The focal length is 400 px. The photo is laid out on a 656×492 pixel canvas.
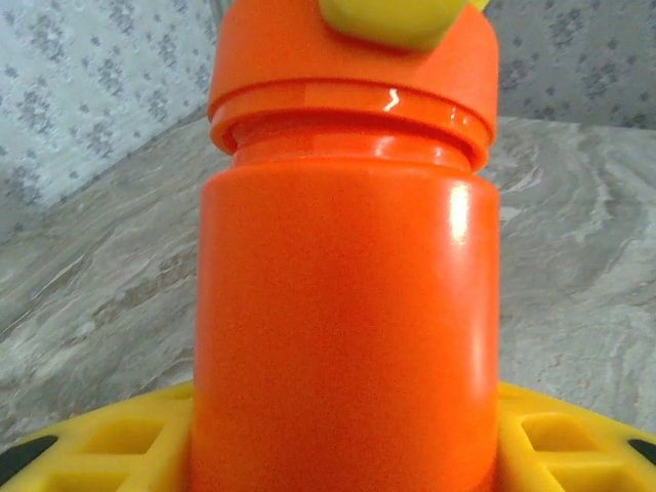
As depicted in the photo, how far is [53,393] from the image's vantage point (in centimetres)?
29.6

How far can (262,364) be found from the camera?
5.3cm

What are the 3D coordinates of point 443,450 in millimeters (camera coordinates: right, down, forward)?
(15, 27, 54)

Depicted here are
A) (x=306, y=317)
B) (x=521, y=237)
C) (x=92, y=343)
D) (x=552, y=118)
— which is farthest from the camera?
(x=552, y=118)

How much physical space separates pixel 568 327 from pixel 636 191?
0.214m

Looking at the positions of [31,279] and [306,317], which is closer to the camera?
[306,317]

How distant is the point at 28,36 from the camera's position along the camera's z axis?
1.462 ft

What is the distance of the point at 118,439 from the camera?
0.067 metres

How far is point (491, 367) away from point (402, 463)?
0.79 inches

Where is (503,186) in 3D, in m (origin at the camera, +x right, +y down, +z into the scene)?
(0.187, -0.067, 0.440)

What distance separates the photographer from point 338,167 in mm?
51

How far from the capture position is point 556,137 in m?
0.508

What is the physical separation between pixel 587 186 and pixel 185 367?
0.433 meters

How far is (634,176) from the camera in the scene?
16.95 inches

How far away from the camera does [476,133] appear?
6.2cm

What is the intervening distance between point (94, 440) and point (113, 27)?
2.057 feet

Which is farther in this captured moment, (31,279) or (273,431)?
(31,279)

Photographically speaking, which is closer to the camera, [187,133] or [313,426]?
[313,426]

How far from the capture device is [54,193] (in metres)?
0.505

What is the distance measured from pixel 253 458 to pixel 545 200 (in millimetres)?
435

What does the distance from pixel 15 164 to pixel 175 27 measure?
0.322 m

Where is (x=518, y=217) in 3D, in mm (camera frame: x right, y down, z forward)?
(184, -29, 399)

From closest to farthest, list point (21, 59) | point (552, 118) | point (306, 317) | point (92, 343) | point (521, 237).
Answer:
point (306, 317) < point (92, 343) < point (521, 237) < point (21, 59) < point (552, 118)
